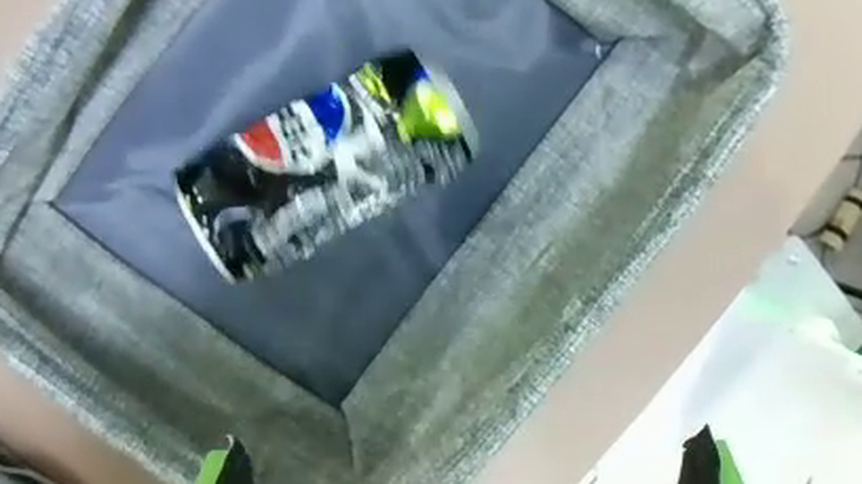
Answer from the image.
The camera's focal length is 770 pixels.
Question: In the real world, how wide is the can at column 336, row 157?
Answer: About 54 mm.

